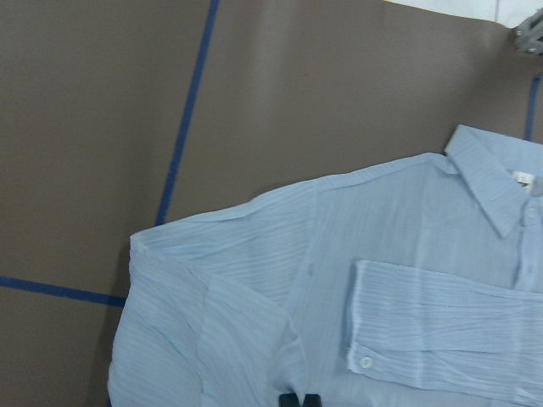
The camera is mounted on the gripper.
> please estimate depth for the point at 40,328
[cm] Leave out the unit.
38.6
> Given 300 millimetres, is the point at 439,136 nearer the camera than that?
no
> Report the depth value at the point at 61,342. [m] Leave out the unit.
0.386
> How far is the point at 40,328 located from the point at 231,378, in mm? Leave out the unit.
197
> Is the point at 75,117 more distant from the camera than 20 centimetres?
yes
